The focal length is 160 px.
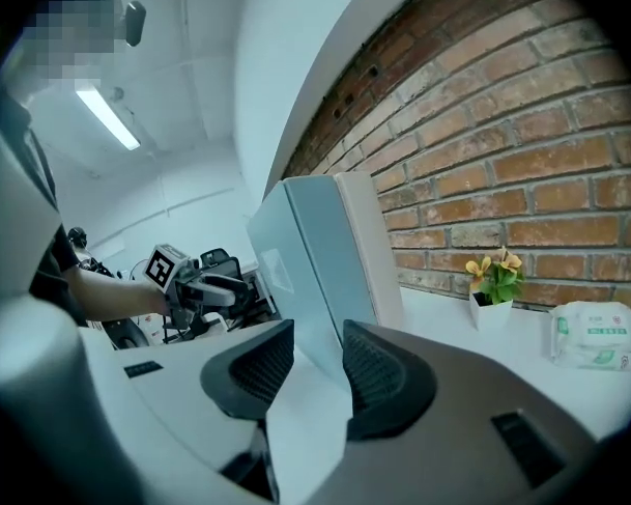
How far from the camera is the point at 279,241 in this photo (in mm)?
158

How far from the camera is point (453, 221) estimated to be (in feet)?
0.884

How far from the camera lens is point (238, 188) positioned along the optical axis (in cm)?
244.5

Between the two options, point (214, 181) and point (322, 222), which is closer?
point (322, 222)

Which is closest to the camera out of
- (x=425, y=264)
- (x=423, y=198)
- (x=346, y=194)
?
(x=346, y=194)

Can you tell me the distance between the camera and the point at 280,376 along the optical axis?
82 mm

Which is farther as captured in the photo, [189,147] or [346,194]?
[189,147]

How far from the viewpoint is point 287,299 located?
0.692 feet

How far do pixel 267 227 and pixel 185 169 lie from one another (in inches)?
128.21

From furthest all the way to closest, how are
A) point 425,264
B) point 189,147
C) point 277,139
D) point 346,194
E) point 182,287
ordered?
point 189,147 → point 277,139 → point 425,264 → point 182,287 → point 346,194

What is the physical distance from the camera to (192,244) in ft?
7.379

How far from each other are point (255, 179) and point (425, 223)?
1.507 m

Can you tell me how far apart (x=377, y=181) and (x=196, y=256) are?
9.477 ft

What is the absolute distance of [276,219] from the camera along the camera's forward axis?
148 mm

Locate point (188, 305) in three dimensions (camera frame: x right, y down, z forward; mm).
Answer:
(-232, 98, 235)

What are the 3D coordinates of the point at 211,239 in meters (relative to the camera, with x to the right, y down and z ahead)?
(-1.739, -0.214, 2.361)

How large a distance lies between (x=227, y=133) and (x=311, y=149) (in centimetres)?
265.8

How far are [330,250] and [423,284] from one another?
1.323ft

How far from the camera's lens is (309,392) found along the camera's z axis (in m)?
0.232

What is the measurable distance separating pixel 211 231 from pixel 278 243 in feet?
9.154

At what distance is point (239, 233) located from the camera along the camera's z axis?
250.9 centimetres

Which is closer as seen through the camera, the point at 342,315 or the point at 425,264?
the point at 342,315

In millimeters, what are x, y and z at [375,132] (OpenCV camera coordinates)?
(165, -331, 348)
